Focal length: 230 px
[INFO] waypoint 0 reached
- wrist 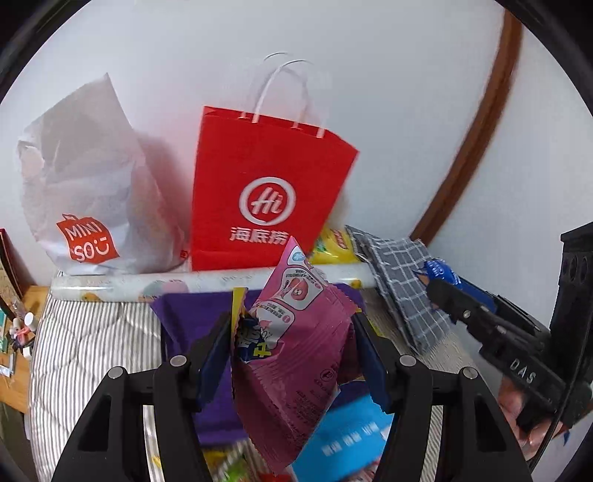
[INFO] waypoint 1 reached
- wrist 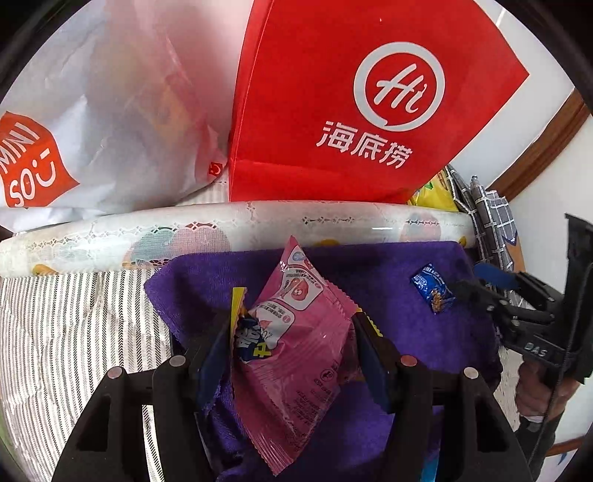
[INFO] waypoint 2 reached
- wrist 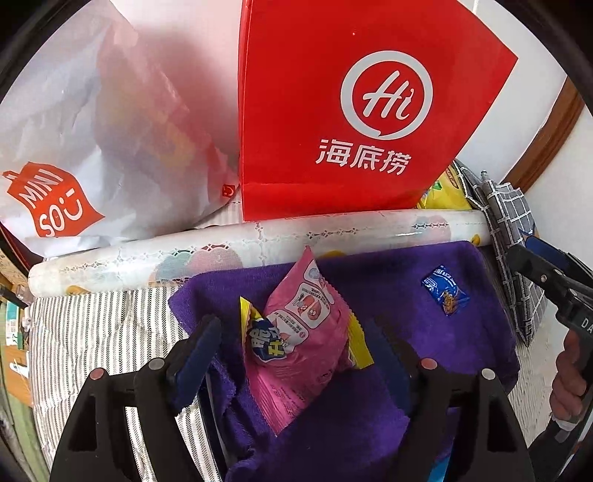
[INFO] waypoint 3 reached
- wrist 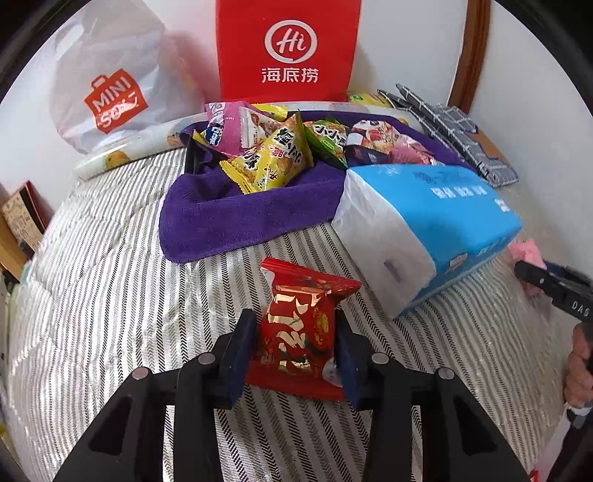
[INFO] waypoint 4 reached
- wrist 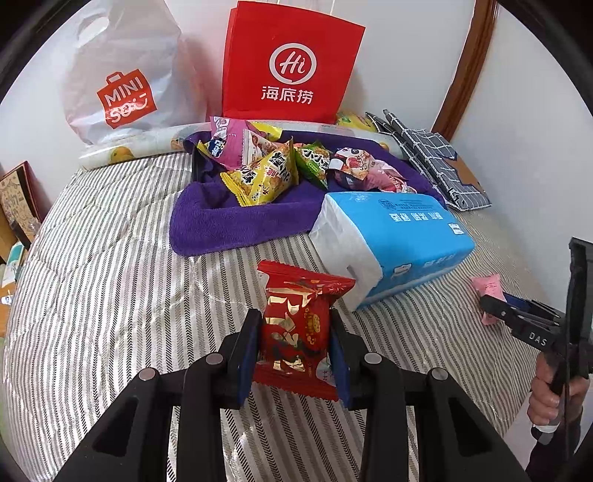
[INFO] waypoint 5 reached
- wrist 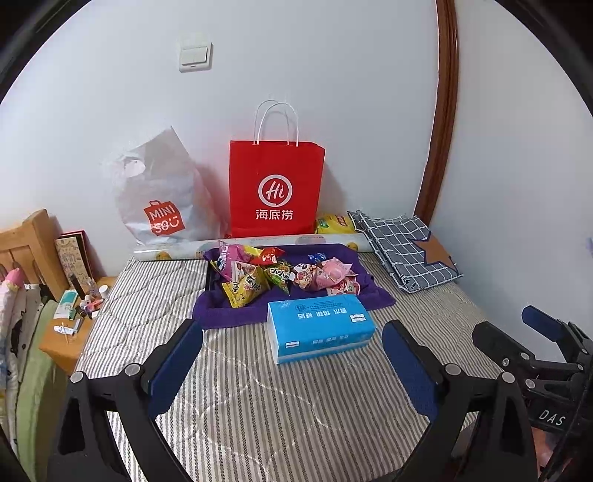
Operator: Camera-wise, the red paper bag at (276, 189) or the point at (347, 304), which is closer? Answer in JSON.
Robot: {"answer": "point at (347, 304)"}
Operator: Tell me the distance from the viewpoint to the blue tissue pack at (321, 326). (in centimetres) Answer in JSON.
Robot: {"answer_cm": 32}
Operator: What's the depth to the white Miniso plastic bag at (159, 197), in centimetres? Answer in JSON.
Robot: {"answer_cm": 44}
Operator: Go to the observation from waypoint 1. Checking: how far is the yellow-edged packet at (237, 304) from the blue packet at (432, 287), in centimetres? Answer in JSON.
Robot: {"answer_cm": 21}
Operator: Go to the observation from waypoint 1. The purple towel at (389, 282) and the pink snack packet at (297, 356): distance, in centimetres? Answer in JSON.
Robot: {"answer_cm": 16}
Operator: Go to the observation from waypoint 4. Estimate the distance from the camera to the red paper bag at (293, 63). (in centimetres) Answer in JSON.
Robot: {"answer_cm": 29}
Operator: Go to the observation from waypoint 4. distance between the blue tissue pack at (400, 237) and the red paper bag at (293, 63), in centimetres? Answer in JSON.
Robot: {"answer_cm": 36}
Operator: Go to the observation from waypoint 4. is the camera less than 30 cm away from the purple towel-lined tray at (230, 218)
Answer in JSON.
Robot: {"answer": true}
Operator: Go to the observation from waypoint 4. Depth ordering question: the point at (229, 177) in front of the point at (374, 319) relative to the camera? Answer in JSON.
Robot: {"answer": false}
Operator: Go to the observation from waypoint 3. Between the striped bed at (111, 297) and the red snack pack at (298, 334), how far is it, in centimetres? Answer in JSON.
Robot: {"answer_cm": 14}
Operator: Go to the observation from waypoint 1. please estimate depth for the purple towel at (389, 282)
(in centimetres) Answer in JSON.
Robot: {"answer_cm": 21}
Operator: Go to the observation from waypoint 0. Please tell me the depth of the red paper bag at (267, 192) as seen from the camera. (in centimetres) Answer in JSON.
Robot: {"answer_cm": 33}
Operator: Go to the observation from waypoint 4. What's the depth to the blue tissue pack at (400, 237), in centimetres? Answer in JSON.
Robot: {"answer_cm": 16}
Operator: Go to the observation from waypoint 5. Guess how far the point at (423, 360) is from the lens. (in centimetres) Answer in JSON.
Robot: {"answer_cm": 7}
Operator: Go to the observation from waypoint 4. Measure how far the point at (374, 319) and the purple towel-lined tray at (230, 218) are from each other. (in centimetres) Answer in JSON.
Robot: {"answer_cm": 14}
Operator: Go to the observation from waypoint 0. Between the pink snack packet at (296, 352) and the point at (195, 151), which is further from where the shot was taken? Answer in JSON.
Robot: {"answer": "point at (195, 151)"}
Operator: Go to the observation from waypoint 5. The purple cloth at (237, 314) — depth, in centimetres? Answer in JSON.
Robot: {"answer_cm": 36}
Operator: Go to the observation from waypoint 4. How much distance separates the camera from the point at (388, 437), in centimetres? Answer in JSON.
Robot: {"answer_cm": 4}
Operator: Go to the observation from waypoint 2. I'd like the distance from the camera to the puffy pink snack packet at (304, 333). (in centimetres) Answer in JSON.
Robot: {"answer_cm": 13}
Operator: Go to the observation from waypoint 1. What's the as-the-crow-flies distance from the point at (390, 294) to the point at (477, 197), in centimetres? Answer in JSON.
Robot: {"answer_cm": 25}
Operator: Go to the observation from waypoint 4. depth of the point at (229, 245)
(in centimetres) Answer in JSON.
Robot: {"answer_cm": 19}
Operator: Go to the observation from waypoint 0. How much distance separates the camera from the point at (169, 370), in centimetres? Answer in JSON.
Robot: {"answer_cm": 6}
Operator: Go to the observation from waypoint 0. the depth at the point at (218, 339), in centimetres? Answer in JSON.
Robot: {"answer_cm": 8}
